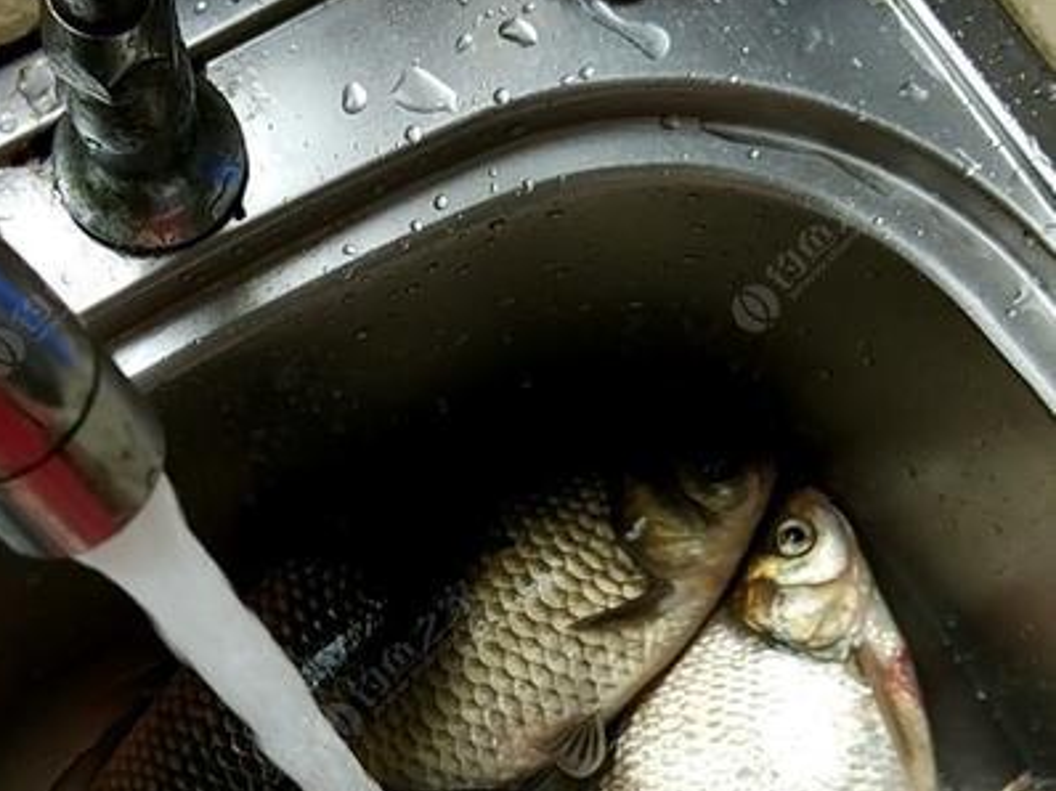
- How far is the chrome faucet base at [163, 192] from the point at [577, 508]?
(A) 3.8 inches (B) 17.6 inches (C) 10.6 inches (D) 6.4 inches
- (D)
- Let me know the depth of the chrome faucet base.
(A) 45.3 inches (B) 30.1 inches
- (B)
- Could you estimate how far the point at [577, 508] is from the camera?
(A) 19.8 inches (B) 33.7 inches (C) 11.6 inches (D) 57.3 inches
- (B)
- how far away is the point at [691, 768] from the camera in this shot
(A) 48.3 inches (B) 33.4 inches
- (B)
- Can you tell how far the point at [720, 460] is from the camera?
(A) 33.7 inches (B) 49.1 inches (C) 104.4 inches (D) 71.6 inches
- (A)
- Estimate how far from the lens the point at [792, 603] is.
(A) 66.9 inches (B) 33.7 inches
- (B)
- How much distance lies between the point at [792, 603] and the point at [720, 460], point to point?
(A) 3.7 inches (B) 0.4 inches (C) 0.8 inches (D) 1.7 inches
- (D)
